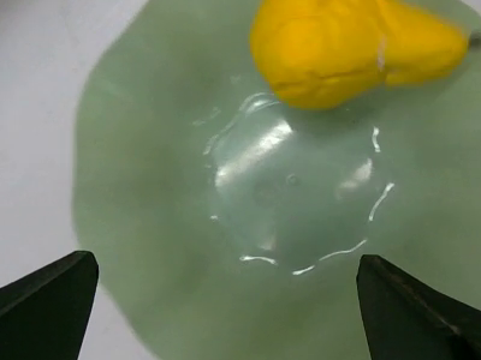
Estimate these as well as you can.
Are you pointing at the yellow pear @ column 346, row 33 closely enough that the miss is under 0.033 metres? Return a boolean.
False
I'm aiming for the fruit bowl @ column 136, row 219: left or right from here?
Left for the fruit bowl @ column 136, row 219.
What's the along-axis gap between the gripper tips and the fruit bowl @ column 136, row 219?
Still 8.1 centimetres.
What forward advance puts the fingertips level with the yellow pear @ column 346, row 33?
10.1 centimetres or so.
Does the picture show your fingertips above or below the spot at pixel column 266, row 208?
The fingertips appear below the spot at pixel column 266, row 208 in the picture.
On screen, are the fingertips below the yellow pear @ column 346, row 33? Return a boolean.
True.
